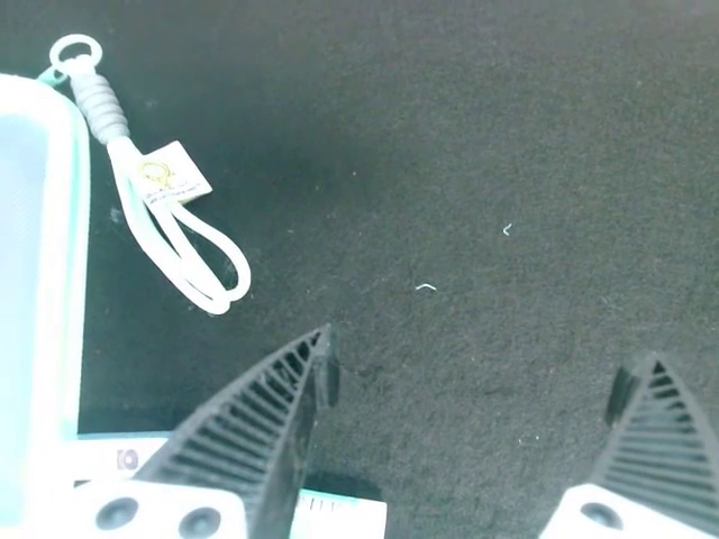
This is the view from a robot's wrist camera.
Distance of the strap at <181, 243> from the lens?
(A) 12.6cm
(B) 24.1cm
B
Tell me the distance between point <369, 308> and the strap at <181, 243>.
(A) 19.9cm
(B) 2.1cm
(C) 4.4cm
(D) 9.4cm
D
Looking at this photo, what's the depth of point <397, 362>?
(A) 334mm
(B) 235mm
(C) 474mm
B
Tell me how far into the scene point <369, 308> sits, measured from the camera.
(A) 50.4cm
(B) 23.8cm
B
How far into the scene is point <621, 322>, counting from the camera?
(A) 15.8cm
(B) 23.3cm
B
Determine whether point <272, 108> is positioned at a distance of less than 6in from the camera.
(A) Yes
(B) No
B
